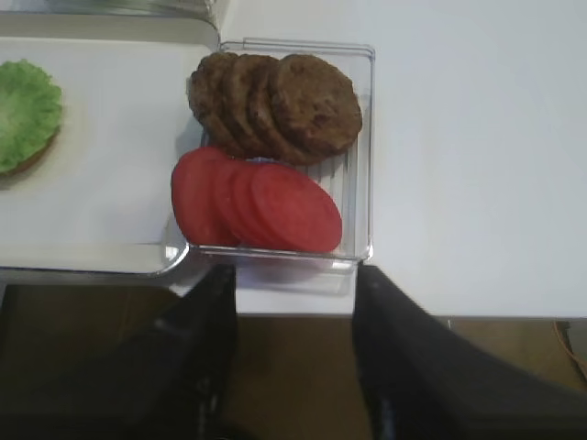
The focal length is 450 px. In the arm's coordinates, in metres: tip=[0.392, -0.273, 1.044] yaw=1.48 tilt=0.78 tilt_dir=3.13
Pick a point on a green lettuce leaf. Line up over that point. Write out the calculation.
Green lettuce leaf: at (31, 110)
Going straight down, the gripper lands at: (325, 390)
Error right in the image ≈ -0.241 m
Error up in the image ≈ 0.211 m
Image right, in the arm's axes = (cos(yaw), sin(yaw)) = (cos(1.48), sin(1.48)) = (0.091, 0.996)
Image up, in the arm's axes = (-sin(yaw), cos(yaw)) = (-0.996, 0.091)
Move = error right × image right + error up × image up = -0.241 × (0.091, 0.996) + 0.211 × (-0.996, 0.091) = (-0.232, -0.221) m
New position = tip + move = (0.392, -0.273) + (-0.232, -0.221) = (0.160, -0.494) m
Length of the move = √((-0.232)² + (-0.221)²) = 0.320 m
Lined up before the move (within 0.02 m)? 0.320 ≥ 0.02, so no
